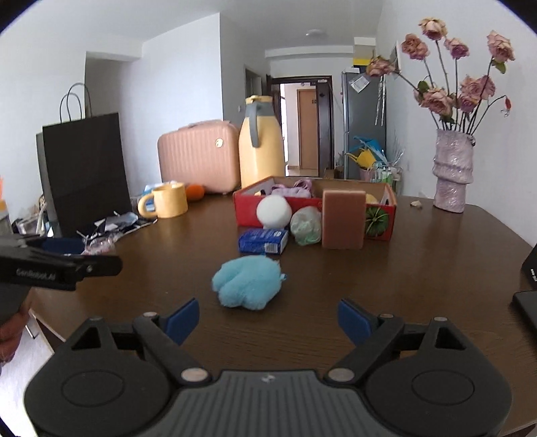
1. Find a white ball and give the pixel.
(274,212)
